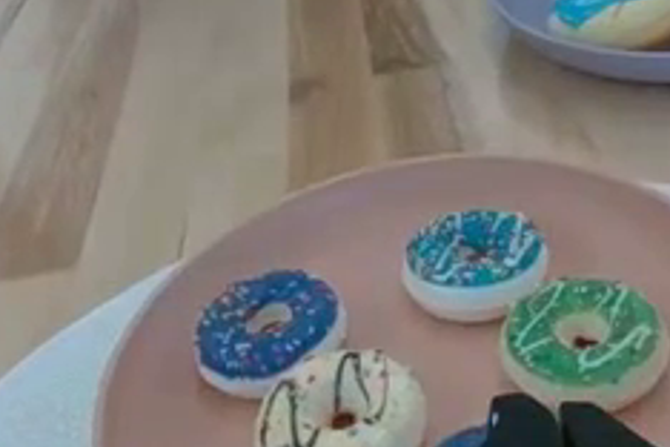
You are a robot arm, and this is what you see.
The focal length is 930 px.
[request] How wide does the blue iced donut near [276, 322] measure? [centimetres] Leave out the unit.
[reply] 4.7
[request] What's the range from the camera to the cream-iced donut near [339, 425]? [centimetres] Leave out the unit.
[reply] 26.8
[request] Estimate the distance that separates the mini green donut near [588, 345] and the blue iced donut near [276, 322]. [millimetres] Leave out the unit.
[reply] 100
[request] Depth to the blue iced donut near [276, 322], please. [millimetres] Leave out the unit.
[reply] 299
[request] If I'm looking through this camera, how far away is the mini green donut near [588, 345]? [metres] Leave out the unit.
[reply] 0.277
